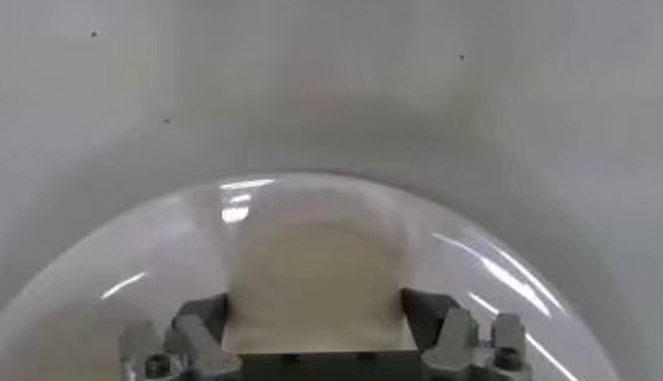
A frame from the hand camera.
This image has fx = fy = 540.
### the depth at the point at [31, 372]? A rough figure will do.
I'd estimate 23 cm.

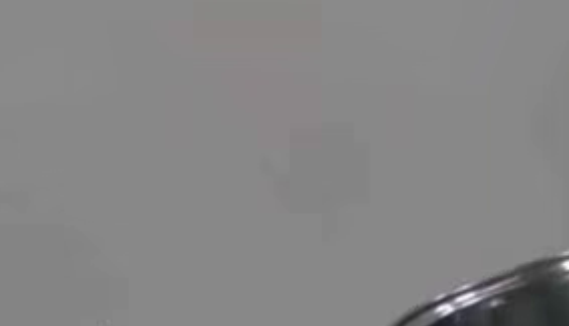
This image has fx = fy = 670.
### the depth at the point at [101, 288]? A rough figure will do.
I'd estimate 58 cm.

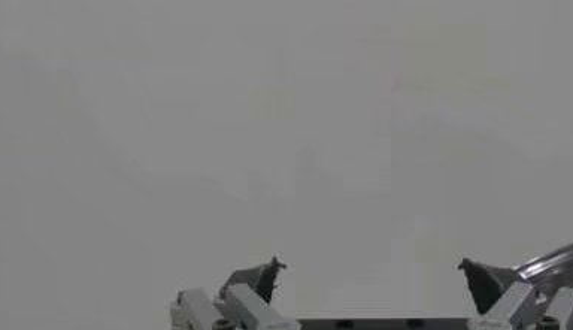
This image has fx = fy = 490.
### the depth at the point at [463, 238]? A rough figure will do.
I'd estimate 63 cm.

